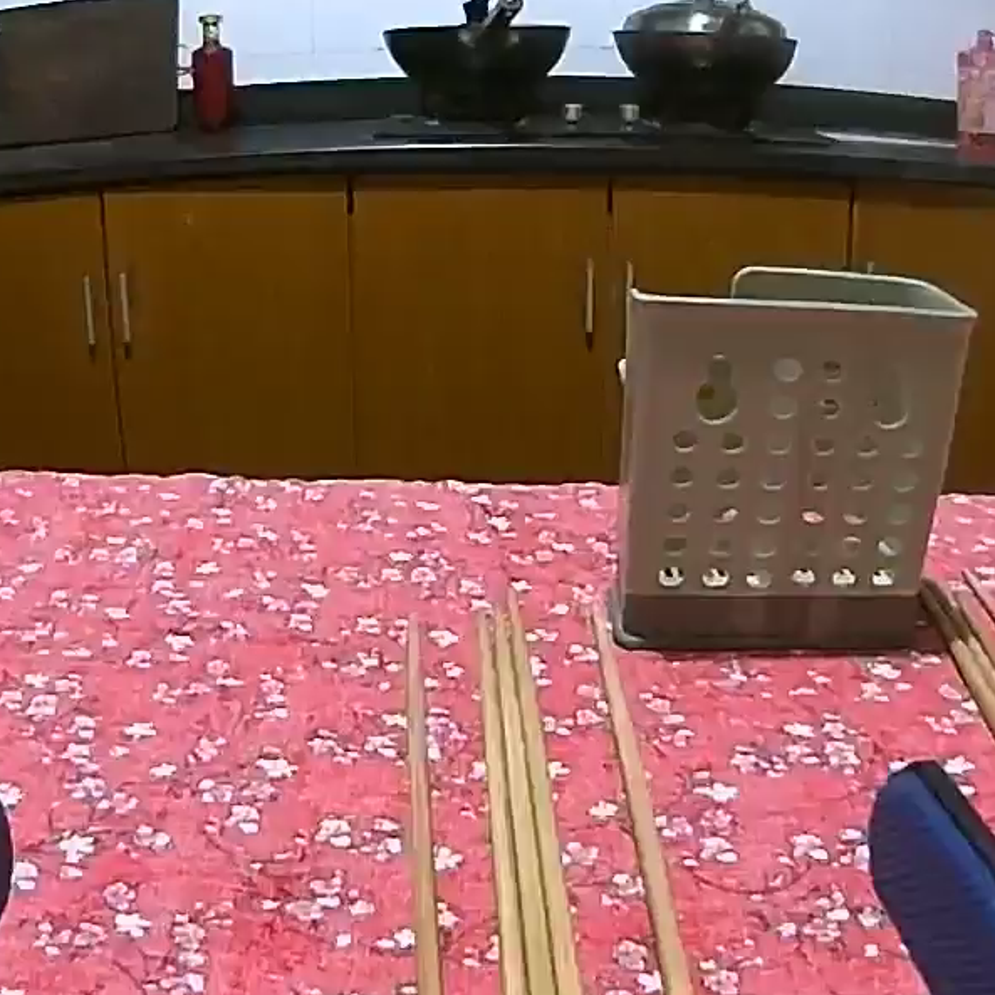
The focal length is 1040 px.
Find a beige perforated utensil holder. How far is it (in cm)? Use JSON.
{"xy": [794, 468], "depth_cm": 37.7}
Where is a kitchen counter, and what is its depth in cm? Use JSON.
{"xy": [447, 150], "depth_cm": 143.5}
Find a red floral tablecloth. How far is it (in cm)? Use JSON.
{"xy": [145, 670], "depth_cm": 39.2}
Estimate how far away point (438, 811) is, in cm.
31.6
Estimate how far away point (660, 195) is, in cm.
145.7
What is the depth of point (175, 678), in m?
0.389
